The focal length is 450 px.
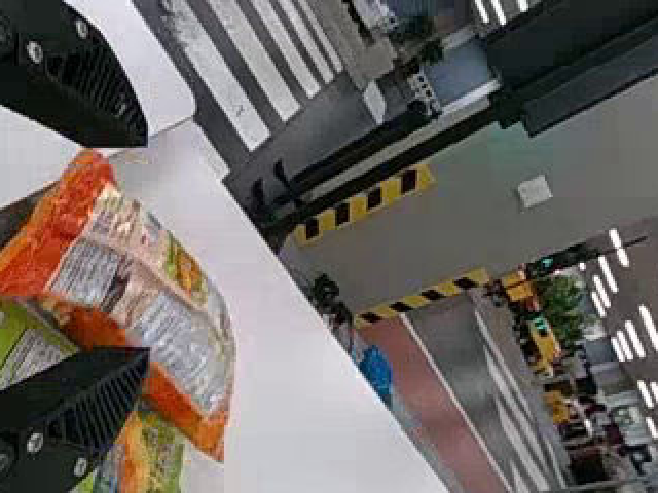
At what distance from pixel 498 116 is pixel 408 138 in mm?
1558

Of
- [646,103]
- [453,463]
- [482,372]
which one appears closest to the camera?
[646,103]

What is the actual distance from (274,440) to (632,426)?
1273.8 centimetres

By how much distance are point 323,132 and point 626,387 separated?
1005.5cm

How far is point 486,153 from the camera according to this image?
210.8cm

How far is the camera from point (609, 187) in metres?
2.071

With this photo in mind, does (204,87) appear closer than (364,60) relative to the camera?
Yes

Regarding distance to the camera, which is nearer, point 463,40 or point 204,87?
point 204,87

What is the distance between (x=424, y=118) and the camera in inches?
81.88

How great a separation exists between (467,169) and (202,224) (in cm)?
185.3

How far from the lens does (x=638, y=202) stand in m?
2.082

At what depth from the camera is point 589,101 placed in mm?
1367

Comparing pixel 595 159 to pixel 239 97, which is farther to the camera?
pixel 239 97

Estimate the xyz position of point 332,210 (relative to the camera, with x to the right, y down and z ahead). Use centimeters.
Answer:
(1.2, -19.0, 235.9)

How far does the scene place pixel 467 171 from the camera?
2.146 metres

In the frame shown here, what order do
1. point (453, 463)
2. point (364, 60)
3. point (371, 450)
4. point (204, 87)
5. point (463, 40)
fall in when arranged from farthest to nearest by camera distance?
point (463, 40), point (364, 60), point (453, 463), point (204, 87), point (371, 450)

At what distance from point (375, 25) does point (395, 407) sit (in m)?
7.910

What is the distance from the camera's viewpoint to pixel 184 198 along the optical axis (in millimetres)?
493

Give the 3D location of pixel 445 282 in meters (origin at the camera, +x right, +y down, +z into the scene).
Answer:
(0.609, 0.190, 2.399)

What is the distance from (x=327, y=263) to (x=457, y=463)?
1.985m

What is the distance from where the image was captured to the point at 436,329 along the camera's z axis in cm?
433.9

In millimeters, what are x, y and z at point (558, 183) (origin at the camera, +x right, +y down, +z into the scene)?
(1048, -289, 2099)

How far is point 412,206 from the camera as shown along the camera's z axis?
2259 mm
